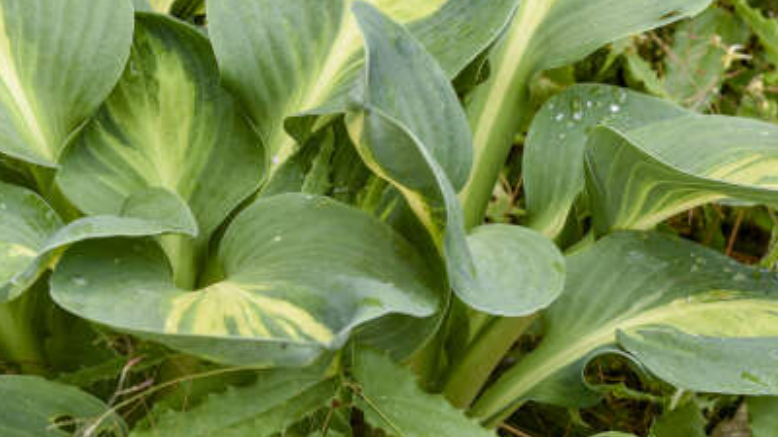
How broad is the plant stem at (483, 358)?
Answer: about 1.1 cm
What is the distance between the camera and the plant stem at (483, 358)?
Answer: about 72.5 cm
